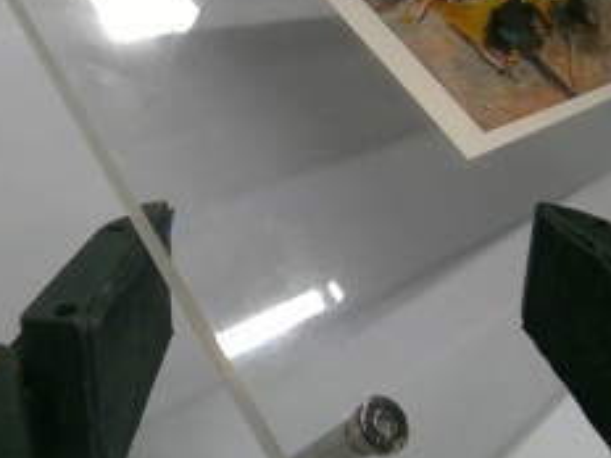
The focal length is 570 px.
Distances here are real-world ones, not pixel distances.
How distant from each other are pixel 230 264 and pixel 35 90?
0.086 metres

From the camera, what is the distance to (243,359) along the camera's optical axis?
142mm

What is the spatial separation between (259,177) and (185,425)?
79 millimetres

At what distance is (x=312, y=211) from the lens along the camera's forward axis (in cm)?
18.3

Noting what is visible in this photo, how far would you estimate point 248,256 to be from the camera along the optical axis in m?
0.165

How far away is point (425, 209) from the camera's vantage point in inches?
8.00

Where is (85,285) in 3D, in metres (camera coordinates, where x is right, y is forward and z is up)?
(-0.028, 0.072, -0.007)

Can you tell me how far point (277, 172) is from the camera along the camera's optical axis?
0.606 ft

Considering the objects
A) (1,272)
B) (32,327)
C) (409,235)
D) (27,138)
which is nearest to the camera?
(32,327)

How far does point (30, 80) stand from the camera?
18.0 centimetres

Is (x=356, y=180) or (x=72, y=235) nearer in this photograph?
(x=72, y=235)

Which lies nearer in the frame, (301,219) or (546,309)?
(546,309)

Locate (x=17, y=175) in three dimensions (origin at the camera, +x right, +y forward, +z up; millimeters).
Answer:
(-82, 158, 15)

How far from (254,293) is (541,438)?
9.6 cm

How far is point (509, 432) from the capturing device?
6.46 inches

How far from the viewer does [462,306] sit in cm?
18.6
